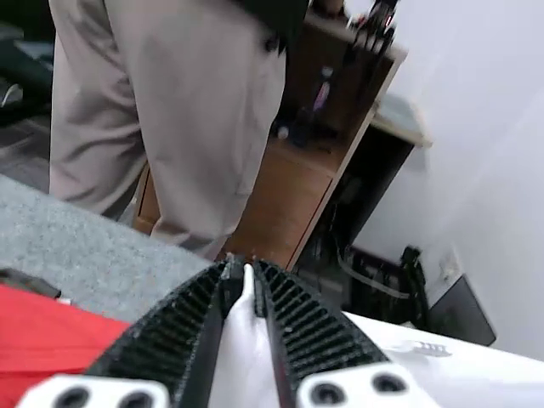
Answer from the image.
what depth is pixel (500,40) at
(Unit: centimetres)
101.6 centimetres.
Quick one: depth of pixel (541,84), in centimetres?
97.3 centimetres.
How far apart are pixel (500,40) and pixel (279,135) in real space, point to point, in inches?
26.0 inches.
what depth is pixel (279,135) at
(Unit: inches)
34.5 inches.
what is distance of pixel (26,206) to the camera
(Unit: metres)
0.398 metres.
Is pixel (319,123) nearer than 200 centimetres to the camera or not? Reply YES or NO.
YES.
